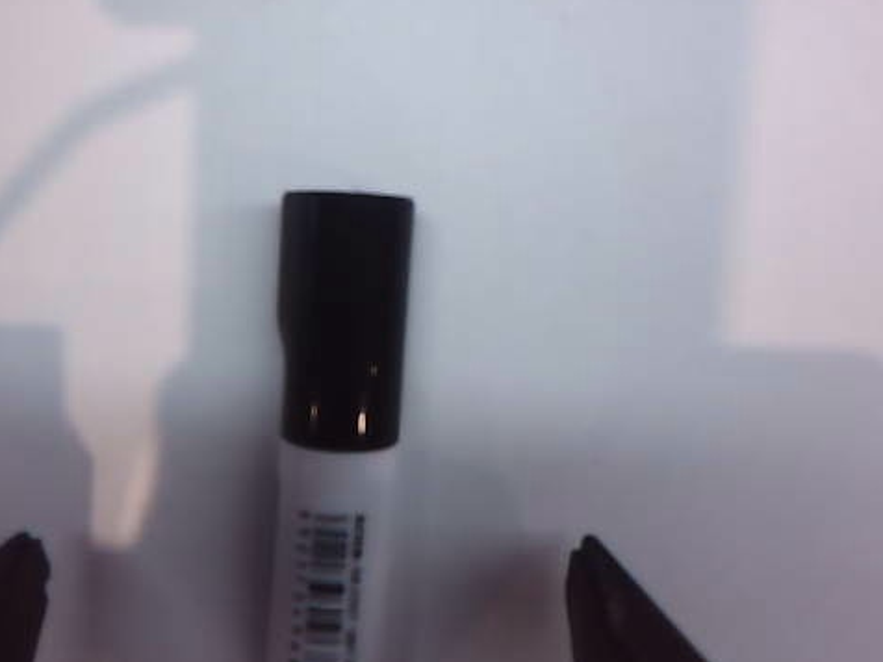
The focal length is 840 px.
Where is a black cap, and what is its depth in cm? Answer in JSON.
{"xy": [345, 241], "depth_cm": 10.1}
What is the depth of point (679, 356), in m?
0.113
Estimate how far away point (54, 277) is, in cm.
11.7
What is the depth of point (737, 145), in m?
0.113
